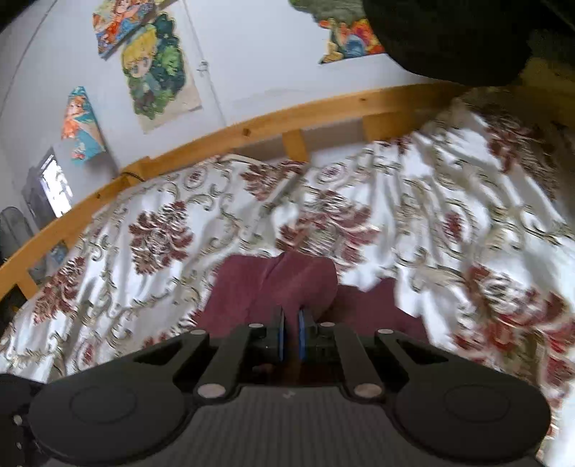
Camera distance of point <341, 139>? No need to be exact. 57 cm
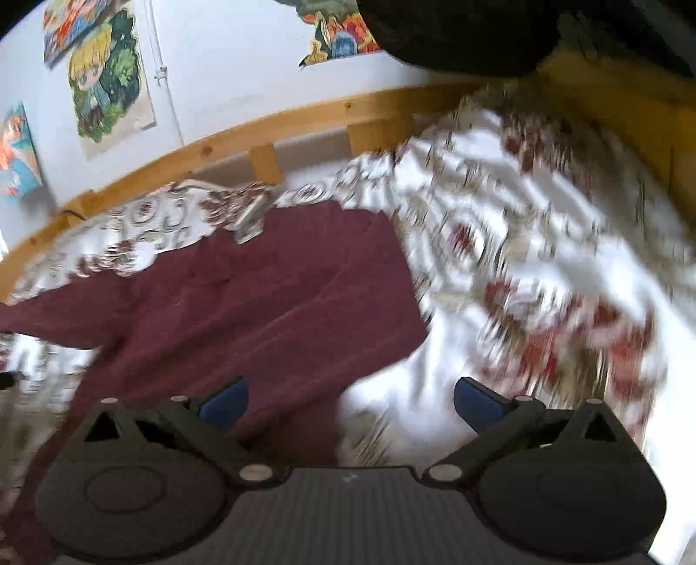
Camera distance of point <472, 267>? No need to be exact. 29 cm
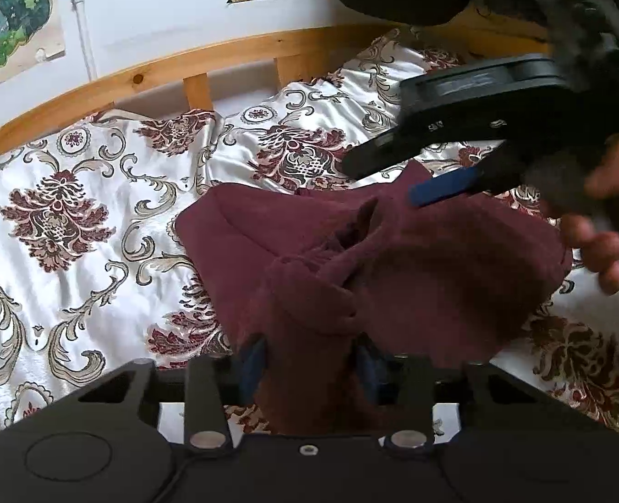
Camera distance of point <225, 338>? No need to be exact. 26 cm
